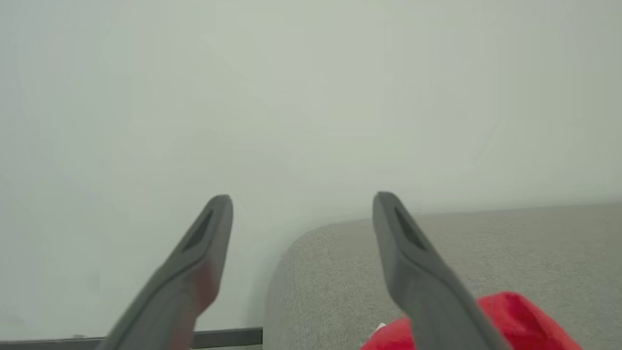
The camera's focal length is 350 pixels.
Q: Tell me how far into the scene the spot at pixel 138,24 sits, measured from the camera.
A: 35.9 centimetres
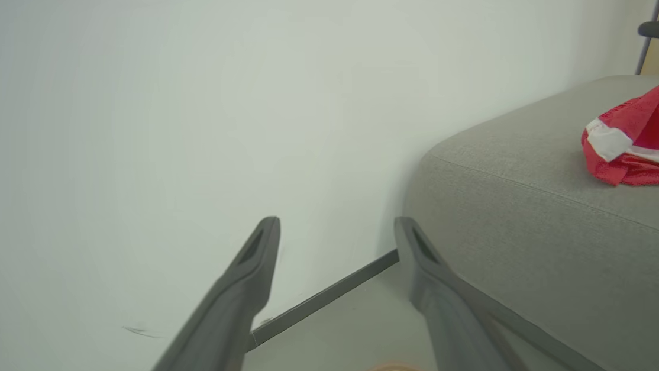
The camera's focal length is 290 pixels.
Q: Tell me how far into the scene the spot at pixel 561,125 sits, measured from the camera.
A: 51.1 centimetres
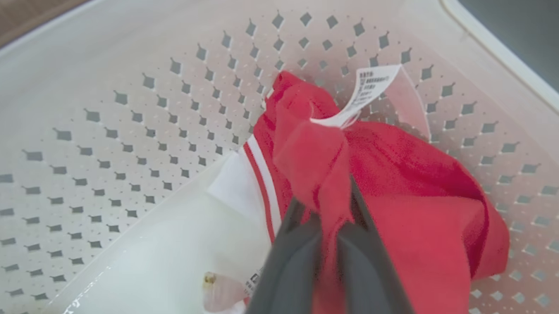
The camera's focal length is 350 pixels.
Q: Tell me how far into the scene the spot at pixel 304,27 sits, measured from the camera.
A: 15.6 centimetres
